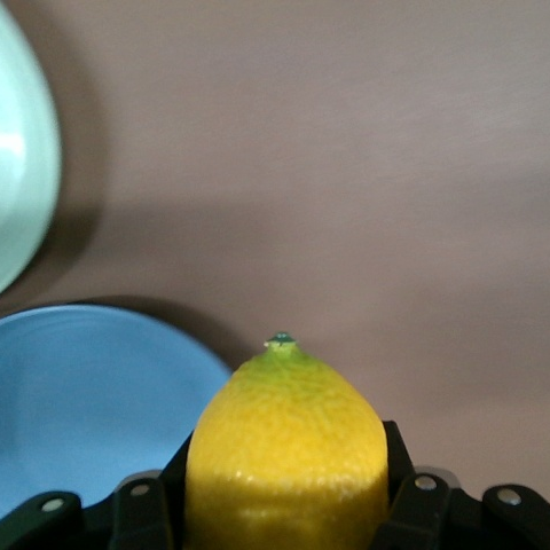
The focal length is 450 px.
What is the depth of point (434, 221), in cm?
25.7
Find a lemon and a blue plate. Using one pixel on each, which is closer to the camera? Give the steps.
Lemon: pixel (285, 466), depth ≈ 9.9 cm
Blue plate: pixel (79, 398), depth ≈ 25.9 cm
Comparison: 9.9 < 25.9
Closer: lemon
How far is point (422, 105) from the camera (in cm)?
24.2
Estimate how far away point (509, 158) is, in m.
0.252
